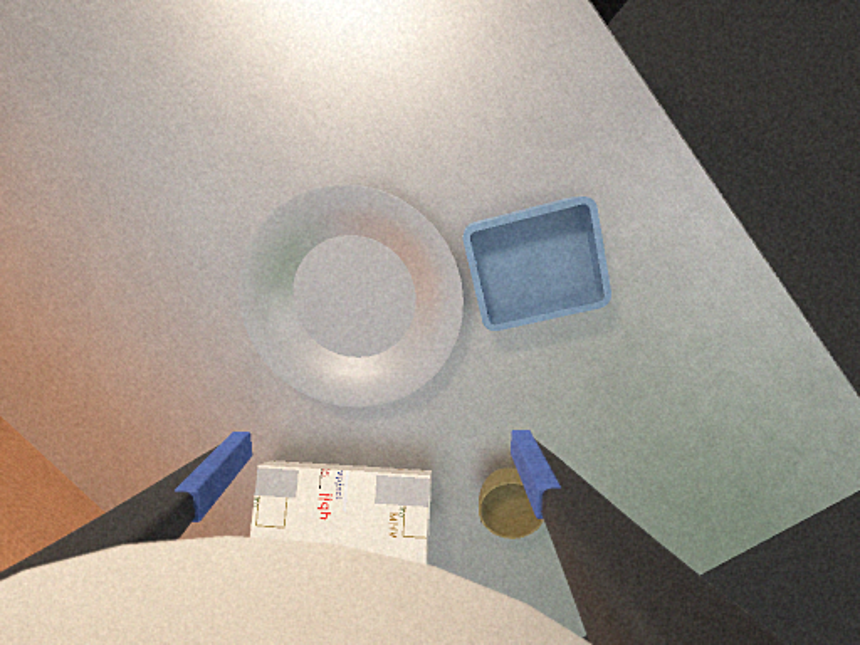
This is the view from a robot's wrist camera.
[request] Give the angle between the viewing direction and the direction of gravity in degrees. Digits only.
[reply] 16
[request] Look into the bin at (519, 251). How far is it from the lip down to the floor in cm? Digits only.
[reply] 2.6
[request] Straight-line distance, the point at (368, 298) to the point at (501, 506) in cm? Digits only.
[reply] 25.4
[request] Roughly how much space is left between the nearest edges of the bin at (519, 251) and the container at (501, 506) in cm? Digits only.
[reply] 15.1
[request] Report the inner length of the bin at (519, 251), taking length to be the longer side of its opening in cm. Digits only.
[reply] 9.8
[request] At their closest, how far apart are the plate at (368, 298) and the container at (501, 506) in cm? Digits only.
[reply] 12.0
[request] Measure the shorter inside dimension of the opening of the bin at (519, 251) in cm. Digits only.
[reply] 8.2
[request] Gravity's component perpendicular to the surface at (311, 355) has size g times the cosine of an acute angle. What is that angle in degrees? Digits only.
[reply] 22
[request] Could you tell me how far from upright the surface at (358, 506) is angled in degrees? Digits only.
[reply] 65
